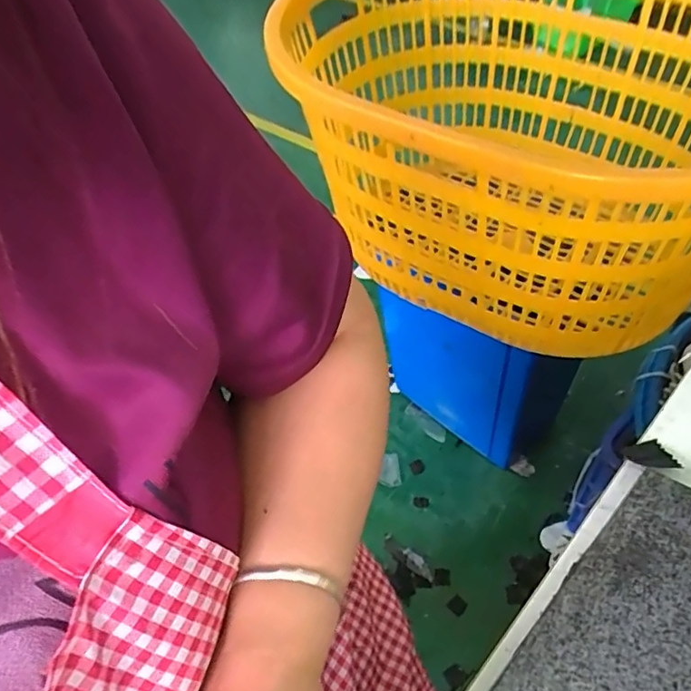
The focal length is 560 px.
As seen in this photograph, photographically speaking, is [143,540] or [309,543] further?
[309,543]

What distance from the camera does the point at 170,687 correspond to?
0.633 ft

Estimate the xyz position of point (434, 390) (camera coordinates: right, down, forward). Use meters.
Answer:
(0.181, 0.092, 1.087)

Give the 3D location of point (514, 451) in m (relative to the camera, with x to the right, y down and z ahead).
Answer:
(0.370, 0.231, 1.153)

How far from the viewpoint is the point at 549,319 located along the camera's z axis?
0.649 metres

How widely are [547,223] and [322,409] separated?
359mm

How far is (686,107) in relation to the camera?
0.768 m

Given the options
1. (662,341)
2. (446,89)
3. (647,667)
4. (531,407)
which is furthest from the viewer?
(531,407)

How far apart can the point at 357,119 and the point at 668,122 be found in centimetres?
53.5

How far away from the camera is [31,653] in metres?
0.170

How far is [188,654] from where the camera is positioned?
7.74 inches

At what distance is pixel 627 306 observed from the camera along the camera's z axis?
1.927 feet

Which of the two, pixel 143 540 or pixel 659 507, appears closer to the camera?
pixel 143 540

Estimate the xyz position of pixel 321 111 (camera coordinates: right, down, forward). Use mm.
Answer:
(-19, -234, 615)

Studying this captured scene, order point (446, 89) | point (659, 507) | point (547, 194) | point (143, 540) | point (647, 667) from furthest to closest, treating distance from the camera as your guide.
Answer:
point (446, 89), point (547, 194), point (659, 507), point (647, 667), point (143, 540)

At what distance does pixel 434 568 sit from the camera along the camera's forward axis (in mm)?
1018

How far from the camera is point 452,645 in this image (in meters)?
0.923

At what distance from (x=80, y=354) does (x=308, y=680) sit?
143 mm

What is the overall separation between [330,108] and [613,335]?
0.397 metres

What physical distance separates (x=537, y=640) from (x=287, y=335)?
18.3 centimetres

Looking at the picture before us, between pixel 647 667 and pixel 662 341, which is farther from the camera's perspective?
pixel 662 341

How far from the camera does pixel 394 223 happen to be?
2.245 ft

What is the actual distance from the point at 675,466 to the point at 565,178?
0.855 ft
